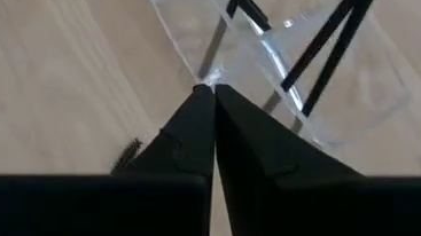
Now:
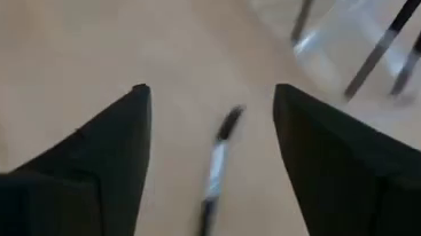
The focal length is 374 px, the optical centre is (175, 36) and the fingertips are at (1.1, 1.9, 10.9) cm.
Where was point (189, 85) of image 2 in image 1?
[89, 111]
